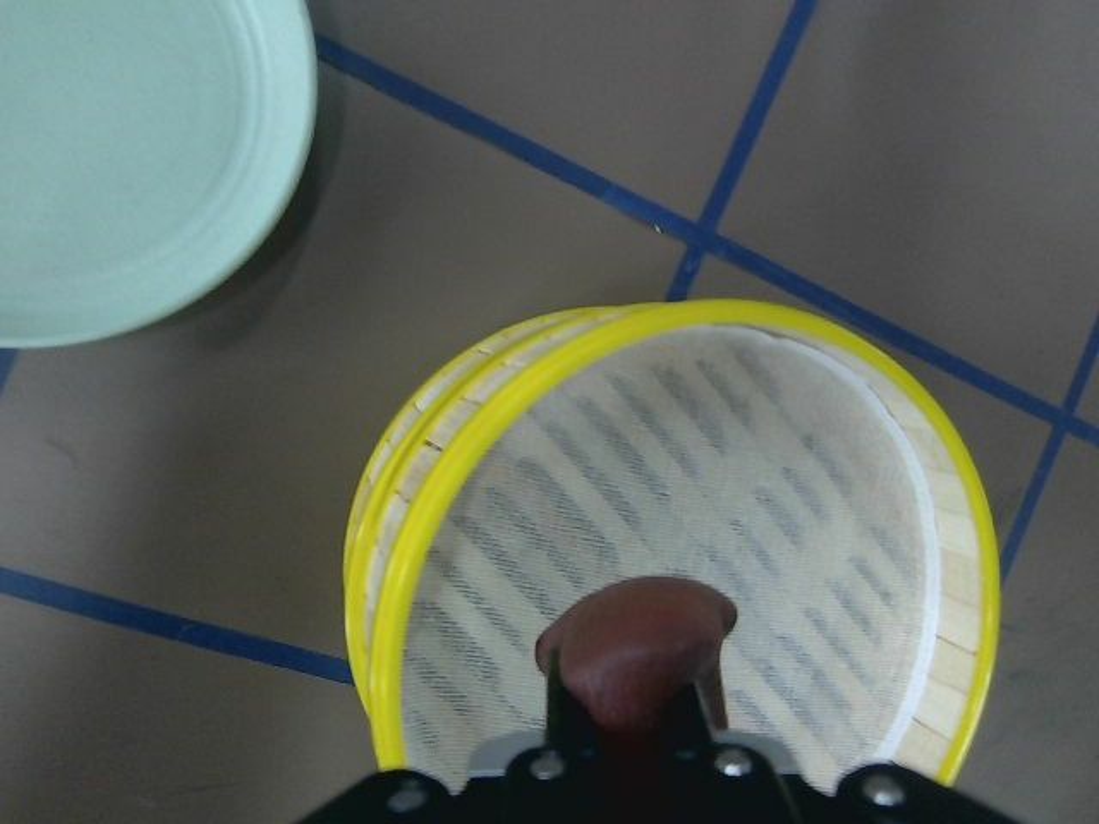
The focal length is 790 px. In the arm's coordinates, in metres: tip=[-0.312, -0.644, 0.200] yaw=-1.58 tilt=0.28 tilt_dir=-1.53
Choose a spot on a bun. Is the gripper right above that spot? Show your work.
Bun: at (636, 649)
Spot straight below the gripper: (504, 562)
Gap right in the picture ≈ -0.004 m
Gap up in the picture ≈ 0.018 m, ignoring height (the point only appears below the landing spot because of the viewpoint)
Picture right, in the arm's axes = (cos(yaw), sin(yaw)) = (cos(-1.58), sin(-1.58)) = (-0.009, -1.000)
Picture up, in the arm's axes = (-sin(yaw), cos(yaw)) = (1.000, -0.009)
Move = gap right × picture right + gap up × picture up = -0.004 × (-0.009, -1.000) + 0.018 × (1.000, -0.009) = (0.018, 0.004) m
Goal = tip + move = (-0.312, -0.644) + (0.018, 0.004) = (-0.294, -0.640) m
Distance to move = √(0.018² + 0.004²) = 0.018 m
Lined up (within 0.02 m)? 0.018 < 0.02, so yes
